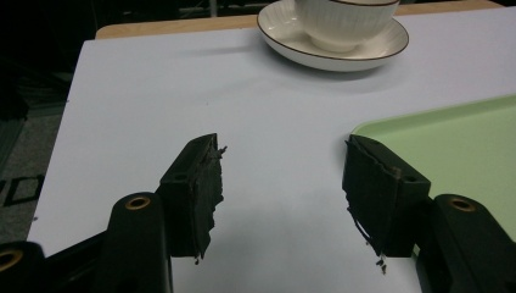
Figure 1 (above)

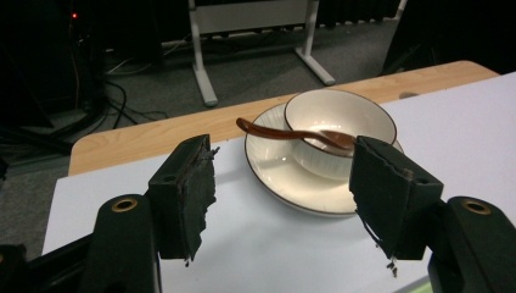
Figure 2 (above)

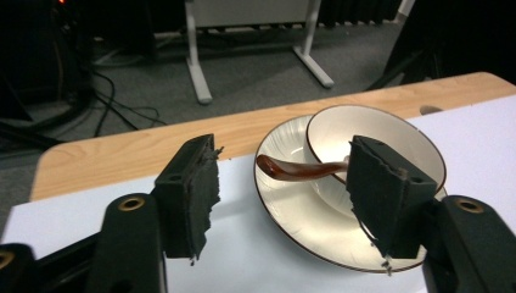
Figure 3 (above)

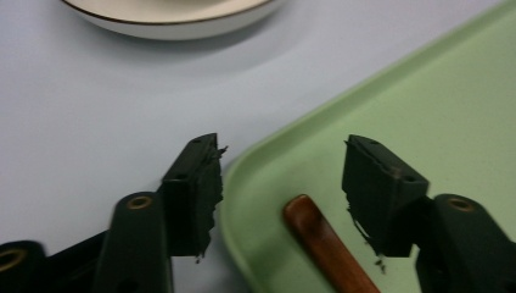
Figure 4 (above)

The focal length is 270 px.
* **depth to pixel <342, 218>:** 5 inches
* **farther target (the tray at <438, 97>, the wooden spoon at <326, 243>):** the tray
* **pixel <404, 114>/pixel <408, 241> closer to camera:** pixel <408, 241>
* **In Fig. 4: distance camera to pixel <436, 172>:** 5 inches
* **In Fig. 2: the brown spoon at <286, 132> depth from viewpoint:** 9 inches
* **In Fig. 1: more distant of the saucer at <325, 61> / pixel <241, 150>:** the saucer at <325, 61>
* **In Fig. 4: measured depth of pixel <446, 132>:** 6 inches
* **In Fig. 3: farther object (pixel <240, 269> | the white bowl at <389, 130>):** the white bowl at <389, 130>
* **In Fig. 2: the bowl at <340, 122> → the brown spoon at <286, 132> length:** 4 inches
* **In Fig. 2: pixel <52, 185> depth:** 41 inches
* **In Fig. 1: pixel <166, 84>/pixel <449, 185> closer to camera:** pixel <449, 185>
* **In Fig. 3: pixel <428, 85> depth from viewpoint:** 19 inches
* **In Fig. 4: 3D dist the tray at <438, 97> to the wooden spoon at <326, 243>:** 5 inches
